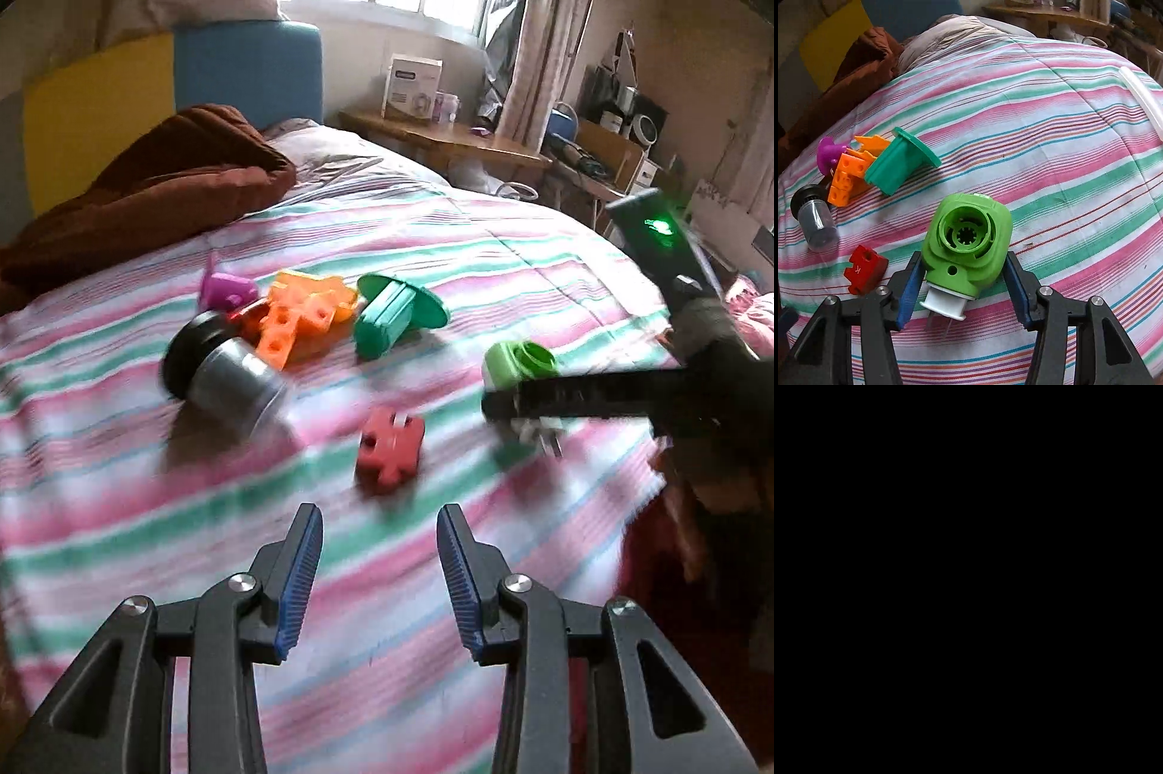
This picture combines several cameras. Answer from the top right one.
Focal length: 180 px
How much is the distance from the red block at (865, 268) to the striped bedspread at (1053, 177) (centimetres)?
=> It's about 17.6 centimetres.
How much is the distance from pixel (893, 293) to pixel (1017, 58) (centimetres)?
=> It's about 33.9 centimetres.
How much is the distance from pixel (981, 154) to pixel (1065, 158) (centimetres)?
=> It's about 7.7 centimetres.
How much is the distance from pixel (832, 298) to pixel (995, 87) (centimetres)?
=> It's about 26.0 centimetres.
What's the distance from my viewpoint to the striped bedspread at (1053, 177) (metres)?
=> Roughly 0.141 metres from the viewpoint.
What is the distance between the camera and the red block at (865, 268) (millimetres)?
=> Roughly 126 millimetres from the viewpoint.
